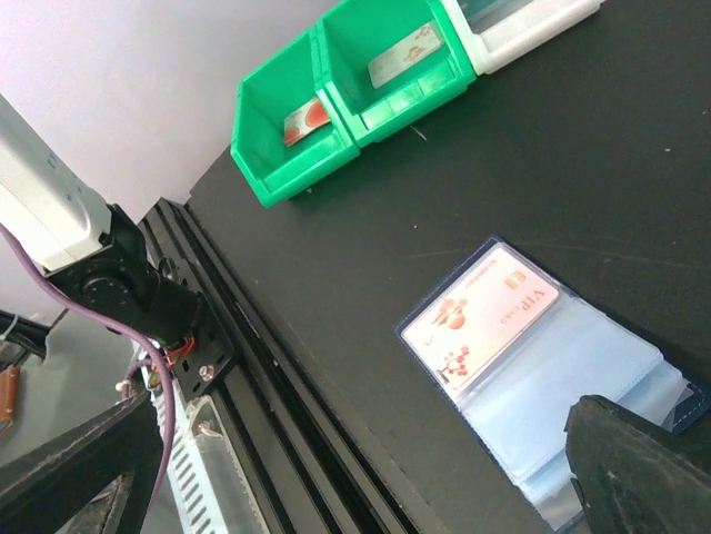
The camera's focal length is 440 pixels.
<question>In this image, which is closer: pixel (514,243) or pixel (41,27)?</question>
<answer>pixel (514,243)</answer>
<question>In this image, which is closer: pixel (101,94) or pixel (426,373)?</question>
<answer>pixel (426,373)</answer>
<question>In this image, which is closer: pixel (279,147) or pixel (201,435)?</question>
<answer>pixel (201,435)</answer>
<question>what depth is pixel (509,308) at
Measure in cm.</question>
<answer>27.3</answer>
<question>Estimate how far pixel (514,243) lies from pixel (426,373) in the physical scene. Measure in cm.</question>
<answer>11.0</answer>
